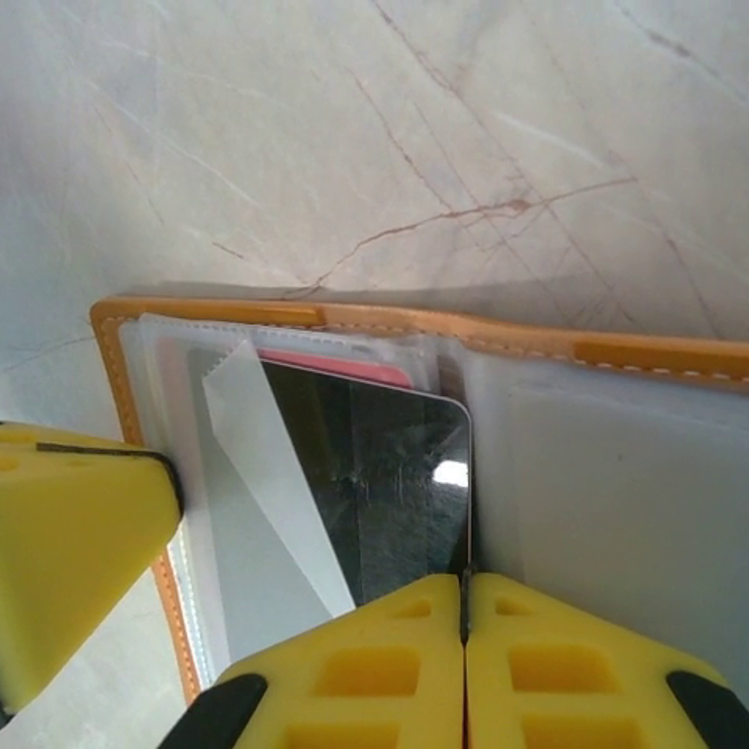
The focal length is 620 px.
Across and up/down, how far is the dark card at (376, 486) from where the TCP is pointing? The offset is 1.3 centimetres to the left and 1.6 centimetres up.
how far till the fingertips are even with the dark card at (376, 486) It's 1.0 centimetres.
